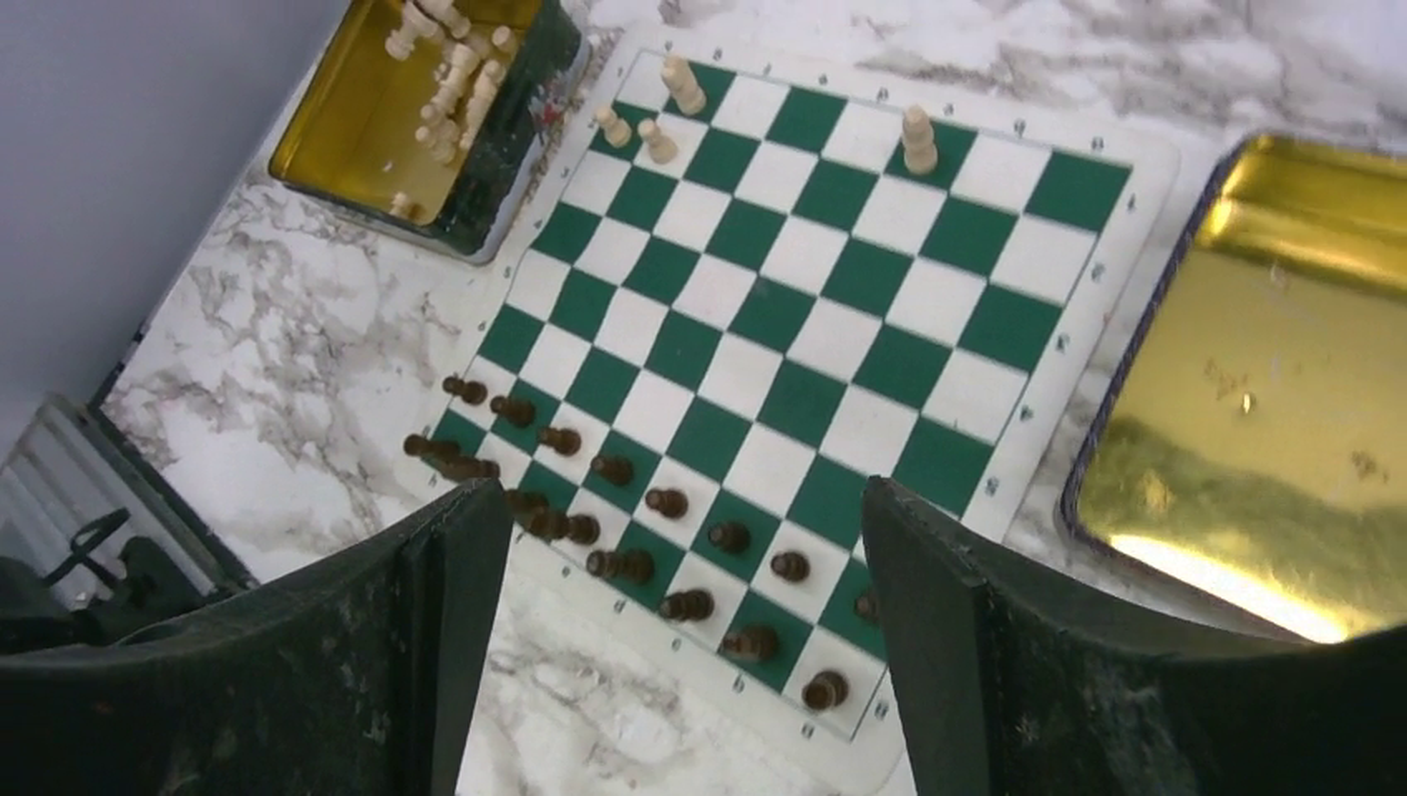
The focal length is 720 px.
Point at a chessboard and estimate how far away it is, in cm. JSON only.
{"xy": [788, 314], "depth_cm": 38.0}
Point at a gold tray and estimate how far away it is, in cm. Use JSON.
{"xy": [1238, 485], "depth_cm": 28.8}
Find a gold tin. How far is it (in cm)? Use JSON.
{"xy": [349, 158], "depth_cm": 53.0}
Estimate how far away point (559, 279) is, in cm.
43.7
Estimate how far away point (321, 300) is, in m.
0.515
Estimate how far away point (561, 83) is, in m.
0.463
